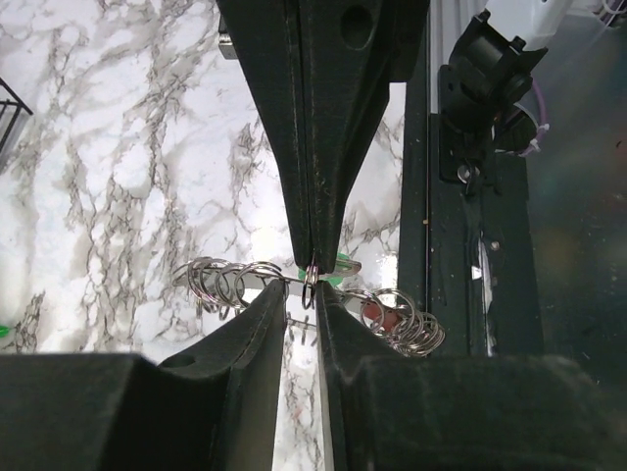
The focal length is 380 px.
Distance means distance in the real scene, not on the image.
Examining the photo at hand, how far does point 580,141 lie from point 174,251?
55.4cm

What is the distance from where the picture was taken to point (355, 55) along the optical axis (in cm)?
9.8

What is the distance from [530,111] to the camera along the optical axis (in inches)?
21.39

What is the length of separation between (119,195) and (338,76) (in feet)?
1.405

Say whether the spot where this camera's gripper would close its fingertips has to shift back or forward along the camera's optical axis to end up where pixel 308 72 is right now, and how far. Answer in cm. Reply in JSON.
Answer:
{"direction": "back", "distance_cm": 4.6}

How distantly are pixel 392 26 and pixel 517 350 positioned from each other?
1.283 feet

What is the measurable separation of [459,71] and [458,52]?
0.020m

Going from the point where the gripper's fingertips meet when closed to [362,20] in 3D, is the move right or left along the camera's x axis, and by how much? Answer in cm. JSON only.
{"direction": "right", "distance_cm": 1.8}

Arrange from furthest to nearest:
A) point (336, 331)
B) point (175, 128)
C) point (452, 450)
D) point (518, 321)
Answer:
point (175, 128) > point (518, 321) > point (336, 331) > point (452, 450)

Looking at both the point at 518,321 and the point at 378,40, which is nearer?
the point at 378,40

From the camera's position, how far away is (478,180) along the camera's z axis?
482 mm

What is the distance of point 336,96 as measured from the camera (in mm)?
104

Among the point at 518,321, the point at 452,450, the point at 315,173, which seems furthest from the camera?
the point at 518,321

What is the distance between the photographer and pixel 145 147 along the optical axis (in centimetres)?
48.4

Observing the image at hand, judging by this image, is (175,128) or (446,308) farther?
(175,128)

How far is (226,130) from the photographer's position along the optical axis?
50.1 cm

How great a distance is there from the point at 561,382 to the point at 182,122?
1.763ft

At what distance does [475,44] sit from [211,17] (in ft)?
1.324

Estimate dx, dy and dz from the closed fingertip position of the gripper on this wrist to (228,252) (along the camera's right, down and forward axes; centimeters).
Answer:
(-9.2, -0.5, 28.5)

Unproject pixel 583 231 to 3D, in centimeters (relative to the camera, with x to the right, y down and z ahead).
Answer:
(33.0, -1.1, 46.9)

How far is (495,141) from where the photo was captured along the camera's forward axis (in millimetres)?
516

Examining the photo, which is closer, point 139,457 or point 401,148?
point 139,457

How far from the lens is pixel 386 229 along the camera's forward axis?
0.457m

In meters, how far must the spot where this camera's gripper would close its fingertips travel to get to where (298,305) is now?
0.270

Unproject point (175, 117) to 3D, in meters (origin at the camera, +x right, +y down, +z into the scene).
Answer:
(-0.186, -0.163, 0.506)

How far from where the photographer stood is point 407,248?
45.2 centimetres

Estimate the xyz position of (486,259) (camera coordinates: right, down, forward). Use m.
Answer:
(0.199, 0.023, 0.446)
